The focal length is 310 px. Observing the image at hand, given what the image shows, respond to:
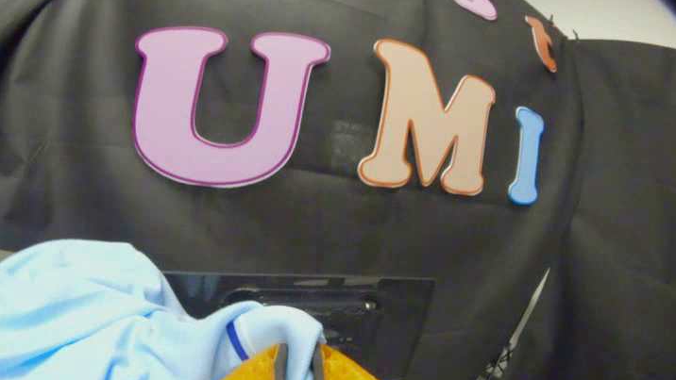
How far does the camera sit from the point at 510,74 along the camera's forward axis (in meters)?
0.630

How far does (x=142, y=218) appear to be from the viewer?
0.391m

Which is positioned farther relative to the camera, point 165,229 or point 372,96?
point 372,96

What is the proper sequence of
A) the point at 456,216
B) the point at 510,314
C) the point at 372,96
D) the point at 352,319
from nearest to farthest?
the point at 352,319 → the point at 372,96 → the point at 456,216 → the point at 510,314

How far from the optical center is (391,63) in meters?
0.487

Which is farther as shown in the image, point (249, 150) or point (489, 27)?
point (489, 27)

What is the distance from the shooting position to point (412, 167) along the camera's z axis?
0.534 metres

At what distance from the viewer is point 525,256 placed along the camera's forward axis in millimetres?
716

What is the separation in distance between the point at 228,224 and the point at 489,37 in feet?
2.457

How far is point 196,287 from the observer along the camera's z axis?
0.278 meters

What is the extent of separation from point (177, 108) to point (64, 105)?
202 mm

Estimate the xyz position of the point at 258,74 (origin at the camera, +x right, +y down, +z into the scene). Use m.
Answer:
(-0.116, -0.206, 0.435)

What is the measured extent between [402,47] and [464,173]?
0.977 feet

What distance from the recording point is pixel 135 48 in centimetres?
36.0

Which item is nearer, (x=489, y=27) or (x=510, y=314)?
(x=489, y=27)

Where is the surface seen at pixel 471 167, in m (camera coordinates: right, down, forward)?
(0.270, -0.059, 0.587)

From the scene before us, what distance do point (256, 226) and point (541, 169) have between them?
2.389 ft

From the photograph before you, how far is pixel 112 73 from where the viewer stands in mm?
351

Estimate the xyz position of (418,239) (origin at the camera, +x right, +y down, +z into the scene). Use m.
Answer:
(0.155, 0.105, 0.567)

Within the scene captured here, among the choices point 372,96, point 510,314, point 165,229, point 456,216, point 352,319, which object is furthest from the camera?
point 510,314

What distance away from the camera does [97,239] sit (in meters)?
0.365

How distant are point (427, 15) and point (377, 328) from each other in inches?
26.10

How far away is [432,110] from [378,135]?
0.127m
